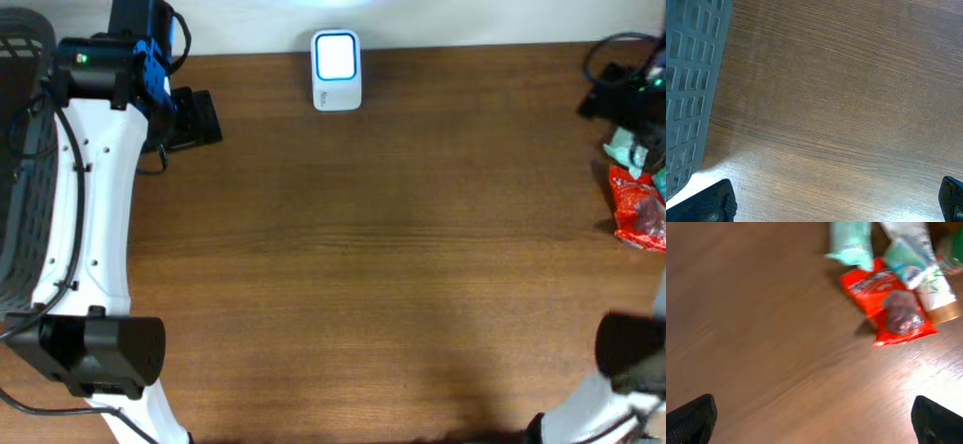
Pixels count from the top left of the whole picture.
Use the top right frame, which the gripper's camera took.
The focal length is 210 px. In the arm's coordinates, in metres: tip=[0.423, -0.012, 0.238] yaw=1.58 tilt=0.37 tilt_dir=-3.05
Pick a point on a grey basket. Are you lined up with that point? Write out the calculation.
Grey basket: pixel (670, 96)
Where the gripper would land: (843, 122)
Offset right in the picture ≈ -0.194 m
Offset up in the picture ≈ 0.042 m
Picture right, in the arm's axes = (cos(yaw), sin(yaw)) = (cos(1.58), sin(1.58)) = (-0.009, 1.000)
Picture up, in the arm's axes = (-sin(yaw), cos(yaw)) = (-1.000, -0.009)
Move = offset right * picture right + offset up * picture up = -0.194 * (-0.009, 1.000) + 0.042 * (-1.000, -0.009) = (-0.040, -0.194) m
New position = tip + move = (0.423, -0.012) + (-0.040, -0.194) = (0.383, -0.206) m
Length of the move = sqrt((-0.040)^2 + (-0.194)^2) = 0.198 m
Lined up (within 0.02 m)? 0.198 >= 0.02, so no
